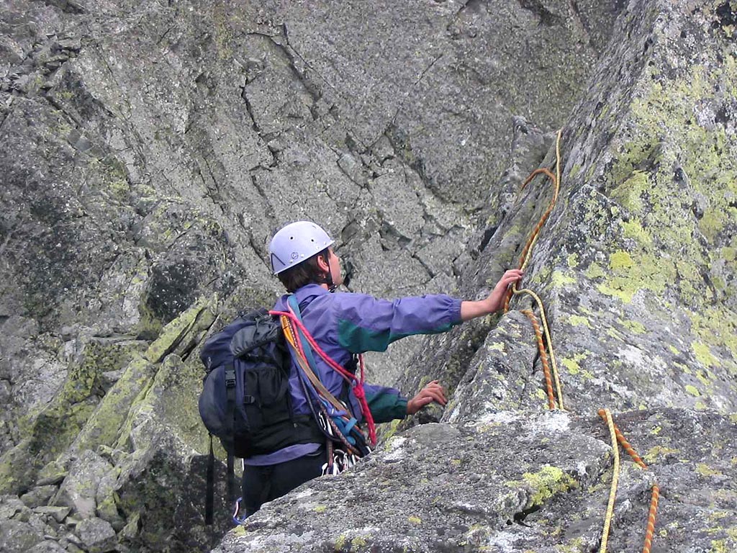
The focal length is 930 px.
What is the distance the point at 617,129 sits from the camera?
6.17 m

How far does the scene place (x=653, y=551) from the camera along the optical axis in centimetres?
318

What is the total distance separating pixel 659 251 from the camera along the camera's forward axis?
5.78 meters

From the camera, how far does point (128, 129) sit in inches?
638

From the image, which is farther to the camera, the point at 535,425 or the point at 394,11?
the point at 394,11

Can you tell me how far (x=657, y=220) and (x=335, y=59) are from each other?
43.9ft

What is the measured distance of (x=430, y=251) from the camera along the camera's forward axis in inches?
701

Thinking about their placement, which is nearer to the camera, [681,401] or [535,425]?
[535,425]

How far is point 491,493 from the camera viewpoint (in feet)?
11.0

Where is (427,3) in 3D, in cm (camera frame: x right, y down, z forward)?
(120, -554, 1889)

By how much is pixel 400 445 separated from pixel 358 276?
43.8ft

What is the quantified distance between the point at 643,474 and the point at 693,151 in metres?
3.30

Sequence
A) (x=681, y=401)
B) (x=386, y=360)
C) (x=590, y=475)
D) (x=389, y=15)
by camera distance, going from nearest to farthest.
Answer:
(x=590, y=475) → (x=681, y=401) → (x=386, y=360) → (x=389, y=15)

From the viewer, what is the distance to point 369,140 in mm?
18375

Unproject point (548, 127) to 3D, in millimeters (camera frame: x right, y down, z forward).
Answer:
(3739, -3097, 19328)

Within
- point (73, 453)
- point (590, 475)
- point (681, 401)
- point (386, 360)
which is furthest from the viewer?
point (386, 360)

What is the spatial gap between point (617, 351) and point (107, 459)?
18.9 ft

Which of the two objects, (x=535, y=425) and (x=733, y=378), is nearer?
(x=535, y=425)

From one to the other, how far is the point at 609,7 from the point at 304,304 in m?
15.7

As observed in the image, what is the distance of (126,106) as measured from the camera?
1638 centimetres

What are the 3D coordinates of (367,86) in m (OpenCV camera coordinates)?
(-0.02, -3.76, 18.48)

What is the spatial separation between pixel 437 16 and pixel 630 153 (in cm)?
1356

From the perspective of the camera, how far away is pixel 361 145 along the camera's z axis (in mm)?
18312
